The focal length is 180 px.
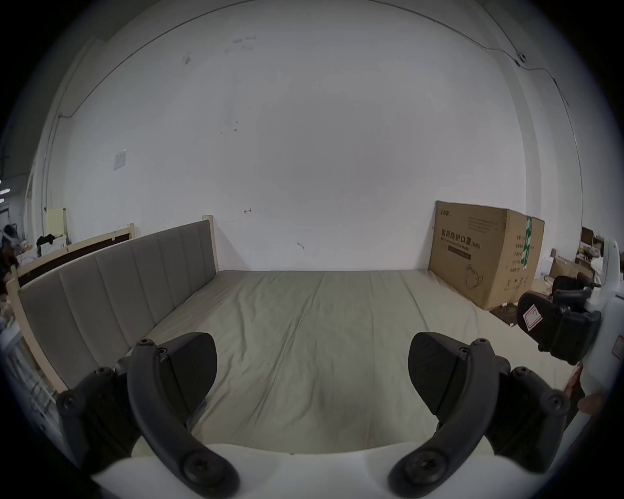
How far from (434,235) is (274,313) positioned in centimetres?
114.6

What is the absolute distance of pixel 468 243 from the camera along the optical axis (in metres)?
0.770

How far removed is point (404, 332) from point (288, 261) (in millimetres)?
805

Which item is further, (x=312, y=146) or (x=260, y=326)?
(x=312, y=146)

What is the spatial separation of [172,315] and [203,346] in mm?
811

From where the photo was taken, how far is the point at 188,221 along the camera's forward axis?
1.096m

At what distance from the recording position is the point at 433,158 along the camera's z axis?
97.4 centimetres

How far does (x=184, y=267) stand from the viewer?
0.774m

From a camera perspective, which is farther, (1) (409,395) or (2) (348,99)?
(2) (348,99)

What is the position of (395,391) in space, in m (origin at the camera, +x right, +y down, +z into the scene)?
(0.208, 0.354, 0.343)

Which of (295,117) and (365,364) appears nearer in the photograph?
(365,364)

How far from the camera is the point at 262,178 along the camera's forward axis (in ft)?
3.390

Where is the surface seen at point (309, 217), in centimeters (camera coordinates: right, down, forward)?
(-1.7, -19.6, 109.7)

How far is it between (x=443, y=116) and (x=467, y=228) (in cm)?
85.1

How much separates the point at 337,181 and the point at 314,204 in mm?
196

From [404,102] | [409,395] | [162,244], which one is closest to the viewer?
[409,395]

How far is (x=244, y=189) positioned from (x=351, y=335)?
98.3cm

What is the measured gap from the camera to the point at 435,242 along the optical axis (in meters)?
1.092

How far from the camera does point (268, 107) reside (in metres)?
0.905

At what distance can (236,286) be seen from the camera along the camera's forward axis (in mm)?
929

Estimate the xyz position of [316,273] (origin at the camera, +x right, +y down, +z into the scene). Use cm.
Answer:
(2.5, 14.2, 112.0)

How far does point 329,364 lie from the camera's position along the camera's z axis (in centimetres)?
45.6

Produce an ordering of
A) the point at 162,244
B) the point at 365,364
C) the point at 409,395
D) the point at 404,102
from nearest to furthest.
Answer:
the point at 409,395 < the point at 365,364 < the point at 162,244 < the point at 404,102
